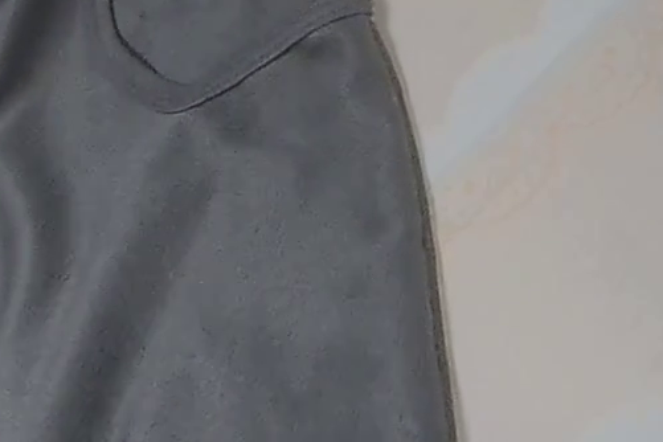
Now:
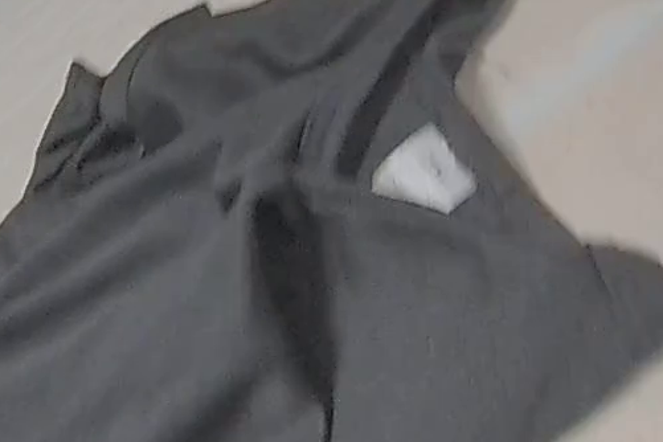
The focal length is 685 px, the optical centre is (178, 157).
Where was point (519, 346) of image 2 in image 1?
[223, 9]
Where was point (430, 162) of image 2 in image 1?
out of view
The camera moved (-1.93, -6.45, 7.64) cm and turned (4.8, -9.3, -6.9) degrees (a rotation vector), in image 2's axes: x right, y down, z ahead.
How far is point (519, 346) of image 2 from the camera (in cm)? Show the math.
Same point in image 1: (223, 9)
Lens distortion: too large to triangulate
Depth by eye: about 13.3 cm
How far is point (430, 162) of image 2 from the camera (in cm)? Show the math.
Same point in image 1: out of view, so can't triangulate
Depth by eye: about 17.2 cm
